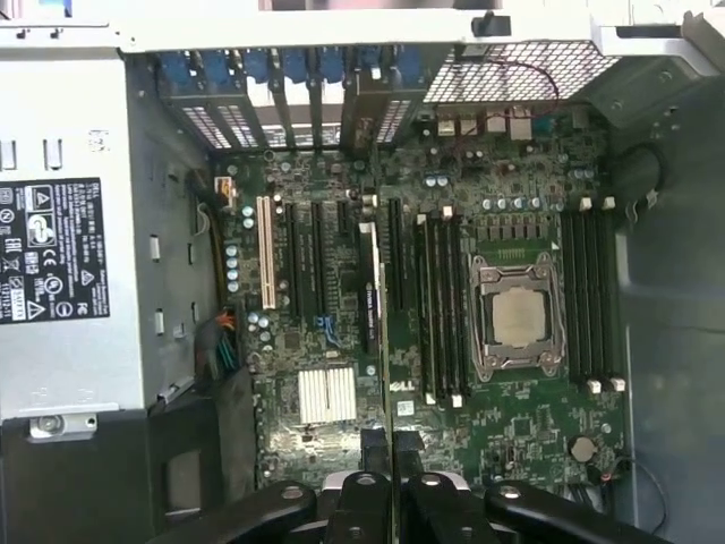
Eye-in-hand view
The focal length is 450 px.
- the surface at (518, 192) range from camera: 37 cm
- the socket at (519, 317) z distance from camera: 36 cm
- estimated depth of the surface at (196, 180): 29 cm
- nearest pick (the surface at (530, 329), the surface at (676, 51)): The surface at (676, 51)
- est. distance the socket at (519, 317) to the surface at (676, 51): 20 cm
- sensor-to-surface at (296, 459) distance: 36 cm
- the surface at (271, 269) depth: 34 cm
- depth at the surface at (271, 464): 35 cm
